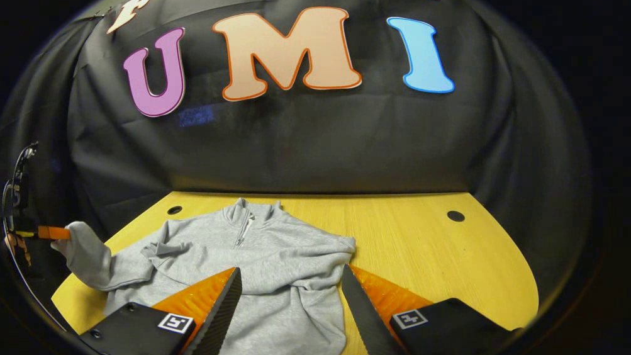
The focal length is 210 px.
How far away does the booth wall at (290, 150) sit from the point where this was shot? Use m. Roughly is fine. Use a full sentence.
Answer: The estimated depth of the booth wall at (290, 150) from the camera is 0.58 metres.
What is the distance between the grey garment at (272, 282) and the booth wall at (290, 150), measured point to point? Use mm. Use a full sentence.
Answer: The grey garment at (272, 282) and the booth wall at (290, 150) are 420 millimetres apart.
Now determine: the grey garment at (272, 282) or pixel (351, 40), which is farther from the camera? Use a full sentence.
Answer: In terms of distance to the camera, between the grey garment at (272, 282) and pixel (351, 40) the larger belongs to pixel (351, 40).
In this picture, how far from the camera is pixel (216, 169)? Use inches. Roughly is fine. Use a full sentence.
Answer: In this image, the depth of pixel (216, 169) is roughly 24 inches.
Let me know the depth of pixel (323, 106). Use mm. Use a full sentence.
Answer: Pixel (323, 106) appears at a camera distance of 526 millimetres.
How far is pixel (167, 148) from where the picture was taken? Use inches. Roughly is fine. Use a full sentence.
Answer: The range from the camera to pixel (167, 148) is 22 inches.
